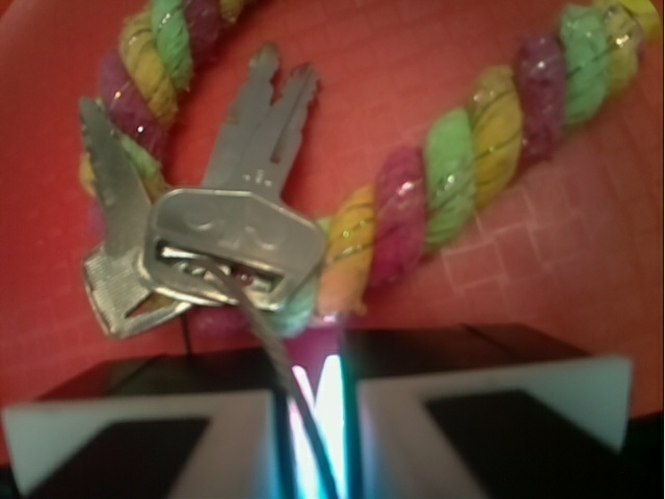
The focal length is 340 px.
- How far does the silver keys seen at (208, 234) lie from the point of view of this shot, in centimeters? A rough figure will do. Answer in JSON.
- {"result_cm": 6}
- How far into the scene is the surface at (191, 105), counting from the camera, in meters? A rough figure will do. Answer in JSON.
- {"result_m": 0.07}
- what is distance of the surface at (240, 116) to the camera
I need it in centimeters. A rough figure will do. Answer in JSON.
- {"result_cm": 6}
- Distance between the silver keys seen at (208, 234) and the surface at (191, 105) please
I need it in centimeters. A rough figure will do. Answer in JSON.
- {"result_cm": 3}
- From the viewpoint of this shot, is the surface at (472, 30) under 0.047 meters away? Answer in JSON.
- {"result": false}
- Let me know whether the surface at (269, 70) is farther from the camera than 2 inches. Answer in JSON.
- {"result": true}
